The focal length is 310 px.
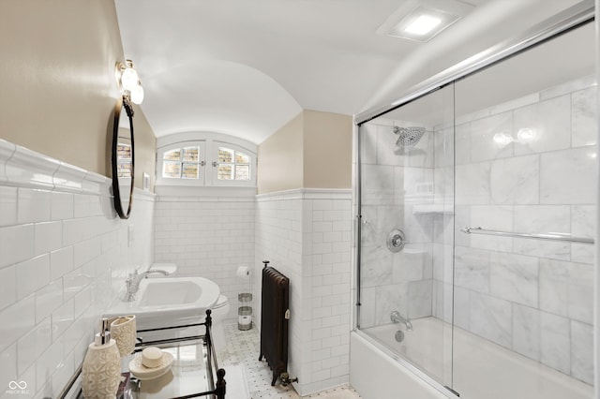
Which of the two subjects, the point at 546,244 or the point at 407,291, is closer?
the point at 546,244

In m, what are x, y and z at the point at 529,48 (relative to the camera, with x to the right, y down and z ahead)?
(1.08, -0.72, 1.48)

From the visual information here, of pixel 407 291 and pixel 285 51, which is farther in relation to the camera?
pixel 407 291

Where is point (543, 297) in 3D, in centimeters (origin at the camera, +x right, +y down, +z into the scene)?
(161, 65, 206)

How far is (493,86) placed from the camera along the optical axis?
6.56 ft

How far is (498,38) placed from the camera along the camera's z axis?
170 centimetres

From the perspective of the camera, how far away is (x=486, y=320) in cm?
238

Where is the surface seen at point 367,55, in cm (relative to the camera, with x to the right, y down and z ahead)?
(45, -96, 209)

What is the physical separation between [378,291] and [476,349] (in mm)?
785

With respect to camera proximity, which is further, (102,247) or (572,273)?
(572,273)

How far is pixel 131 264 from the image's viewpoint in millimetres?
2156

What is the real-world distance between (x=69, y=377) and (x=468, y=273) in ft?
8.41

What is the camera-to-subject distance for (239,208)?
12.8 feet

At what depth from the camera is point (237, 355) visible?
2975 mm

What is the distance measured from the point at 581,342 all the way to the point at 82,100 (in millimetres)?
2824

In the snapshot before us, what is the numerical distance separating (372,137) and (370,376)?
1.81m

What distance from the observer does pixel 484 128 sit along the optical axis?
7.85 ft

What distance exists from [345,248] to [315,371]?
963 mm

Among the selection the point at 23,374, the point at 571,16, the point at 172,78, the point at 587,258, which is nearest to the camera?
the point at 23,374

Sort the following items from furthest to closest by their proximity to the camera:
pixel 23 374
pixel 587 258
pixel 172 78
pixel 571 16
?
pixel 172 78
pixel 587 258
pixel 571 16
pixel 23 374

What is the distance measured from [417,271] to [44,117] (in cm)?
244

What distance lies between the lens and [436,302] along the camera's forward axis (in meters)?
2.46

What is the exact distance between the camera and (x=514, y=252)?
7.40 feet
